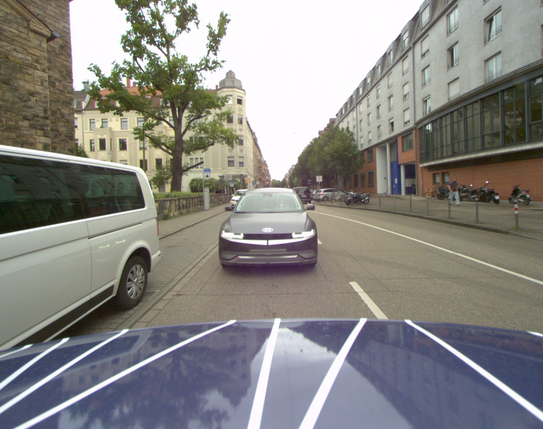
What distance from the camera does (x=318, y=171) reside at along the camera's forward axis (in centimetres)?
4546

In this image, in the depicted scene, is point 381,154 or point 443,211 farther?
point 381,154

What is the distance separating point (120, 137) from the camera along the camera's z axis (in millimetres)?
42818

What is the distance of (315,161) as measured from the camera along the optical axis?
50.1m

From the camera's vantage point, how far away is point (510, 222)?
996cm

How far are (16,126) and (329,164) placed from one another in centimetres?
3944

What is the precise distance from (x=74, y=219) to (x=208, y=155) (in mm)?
42169

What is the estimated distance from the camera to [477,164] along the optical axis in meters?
17.3

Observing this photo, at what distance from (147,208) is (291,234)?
2.39 metres

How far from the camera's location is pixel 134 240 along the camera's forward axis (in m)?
3.56

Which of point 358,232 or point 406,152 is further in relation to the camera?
point 406,152

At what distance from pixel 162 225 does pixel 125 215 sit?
9.05 metres

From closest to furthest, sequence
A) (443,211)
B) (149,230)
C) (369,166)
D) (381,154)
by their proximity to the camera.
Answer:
(149,230) < (443,211) < (381,154) < (369,166)

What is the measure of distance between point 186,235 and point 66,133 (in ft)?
25.4

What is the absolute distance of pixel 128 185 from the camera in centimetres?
366

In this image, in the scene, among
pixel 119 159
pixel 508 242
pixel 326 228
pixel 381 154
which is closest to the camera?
pixel 508 242

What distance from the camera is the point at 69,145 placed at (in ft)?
38.4

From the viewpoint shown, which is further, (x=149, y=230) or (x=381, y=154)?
(x=381, y=154)

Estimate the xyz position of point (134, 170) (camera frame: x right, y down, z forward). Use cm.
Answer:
(-2322, -759, 4334)

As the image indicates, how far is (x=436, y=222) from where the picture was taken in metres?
11.6

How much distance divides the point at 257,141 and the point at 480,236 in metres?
74.3

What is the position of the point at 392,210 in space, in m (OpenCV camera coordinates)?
(8.11, -0.29, 16.71)

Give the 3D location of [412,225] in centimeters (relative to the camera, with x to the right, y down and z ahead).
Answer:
(624, 47, 1109)
